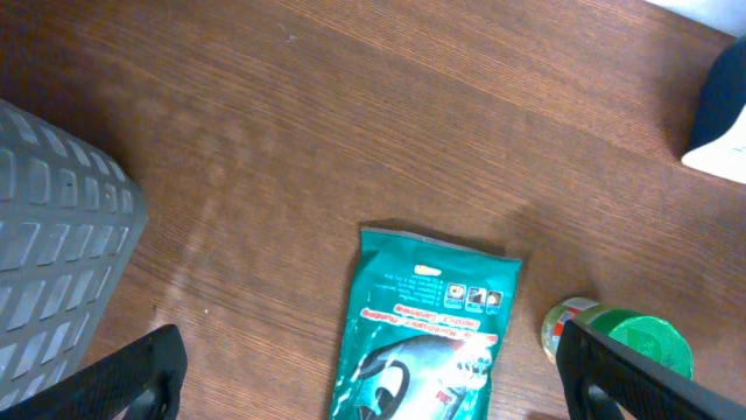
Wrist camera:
left/right shift for the green-lidded jar near (646, 333) ... 18.7cm to the right
gripper advance to level with the green-lidded jar near (646, 333) ... 12.3cm
side offset the green packet near (434, 287) ... 5.0cm to the right
